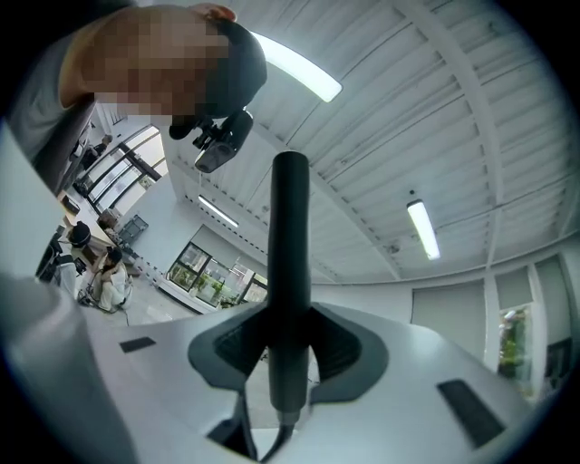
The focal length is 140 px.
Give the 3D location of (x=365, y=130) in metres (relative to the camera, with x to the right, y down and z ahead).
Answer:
(0.709, -0.987, 1.042)

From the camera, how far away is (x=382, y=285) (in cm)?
281.5

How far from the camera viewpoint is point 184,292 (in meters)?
3.22

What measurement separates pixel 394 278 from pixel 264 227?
10.438ft

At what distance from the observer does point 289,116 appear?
1195 mm

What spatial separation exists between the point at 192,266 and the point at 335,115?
4.98 m

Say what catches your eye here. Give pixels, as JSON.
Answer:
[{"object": "handle", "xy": [290, 264]}]

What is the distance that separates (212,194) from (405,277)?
4496 millimetres

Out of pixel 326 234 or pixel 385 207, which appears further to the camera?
pixel 326 234

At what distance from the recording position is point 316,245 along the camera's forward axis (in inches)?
117.70

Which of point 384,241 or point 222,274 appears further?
point 222,274

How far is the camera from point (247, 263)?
4715 mm

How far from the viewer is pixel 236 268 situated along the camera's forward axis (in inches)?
175.69

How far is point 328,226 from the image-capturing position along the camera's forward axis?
2.35m

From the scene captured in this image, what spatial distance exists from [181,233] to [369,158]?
5084 millimetres

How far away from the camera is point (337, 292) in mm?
3718

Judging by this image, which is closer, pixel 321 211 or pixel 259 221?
pixel 321 211

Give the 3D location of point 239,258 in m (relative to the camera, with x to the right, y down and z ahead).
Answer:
(-1.841, 0.894, 4.607)
